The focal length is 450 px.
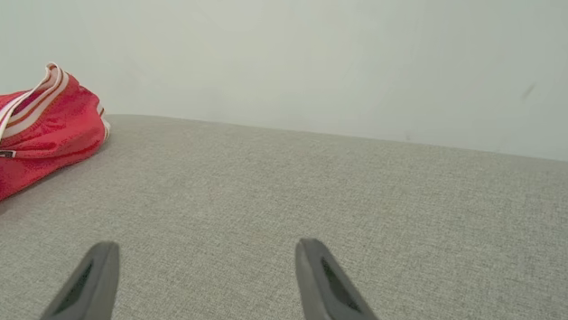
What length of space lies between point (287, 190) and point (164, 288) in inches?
5.01

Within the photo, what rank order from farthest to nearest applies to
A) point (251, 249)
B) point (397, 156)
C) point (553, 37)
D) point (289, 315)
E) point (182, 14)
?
point (182, 14) > point (553, 37) > point (397, 156) > point (251, 249) > point (289, 315)

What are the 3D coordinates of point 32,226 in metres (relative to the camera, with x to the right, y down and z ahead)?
(-0.201, 0.051, 0.328)

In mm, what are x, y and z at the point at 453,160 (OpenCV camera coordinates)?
(130, 2, 367)

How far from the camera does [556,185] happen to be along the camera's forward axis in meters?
0.323

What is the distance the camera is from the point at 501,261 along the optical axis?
0.251 m

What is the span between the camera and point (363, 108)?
63.3 centimetres

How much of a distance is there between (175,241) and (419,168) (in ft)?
0.642

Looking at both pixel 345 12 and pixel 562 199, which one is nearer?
pixel 562 199

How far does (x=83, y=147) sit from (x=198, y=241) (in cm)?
21.7

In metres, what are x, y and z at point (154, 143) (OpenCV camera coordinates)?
(-0.136, -0.019, 0.464)

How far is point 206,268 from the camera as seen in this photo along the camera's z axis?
26.0cm

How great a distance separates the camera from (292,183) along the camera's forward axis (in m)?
0.349

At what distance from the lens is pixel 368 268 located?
0.250 meters

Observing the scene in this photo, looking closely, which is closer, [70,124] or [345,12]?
[70,124]

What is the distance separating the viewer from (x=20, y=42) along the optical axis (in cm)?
88.4

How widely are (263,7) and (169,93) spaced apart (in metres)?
0.227

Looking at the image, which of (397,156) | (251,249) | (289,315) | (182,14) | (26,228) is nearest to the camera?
(289,315)

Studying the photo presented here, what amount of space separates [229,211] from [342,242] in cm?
8.8

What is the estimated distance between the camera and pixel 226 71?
2.313 feet

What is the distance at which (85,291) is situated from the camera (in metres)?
0.086

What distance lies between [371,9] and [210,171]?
12.63 inches

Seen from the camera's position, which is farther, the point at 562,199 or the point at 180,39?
the point at 180,39
